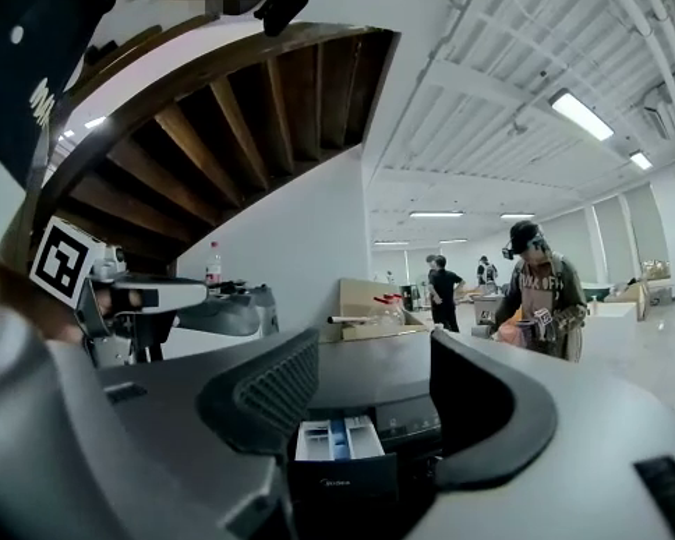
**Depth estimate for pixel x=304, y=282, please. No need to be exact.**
Roughly 186 centimeters from the viewpoint.

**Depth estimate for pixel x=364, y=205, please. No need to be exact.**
Roughly 195 centimeters from the viewpoint.

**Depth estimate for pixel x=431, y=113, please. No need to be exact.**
Roughly 148 centimeters from the viewpoint.

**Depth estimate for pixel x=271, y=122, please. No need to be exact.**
Roughly 110 centimeters from the viewpoint.

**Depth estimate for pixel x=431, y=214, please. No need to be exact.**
Roughly 367 centimeters from the viewpoint.

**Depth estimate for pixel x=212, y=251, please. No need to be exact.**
Roughly 88 centimeters from the viewpoint.

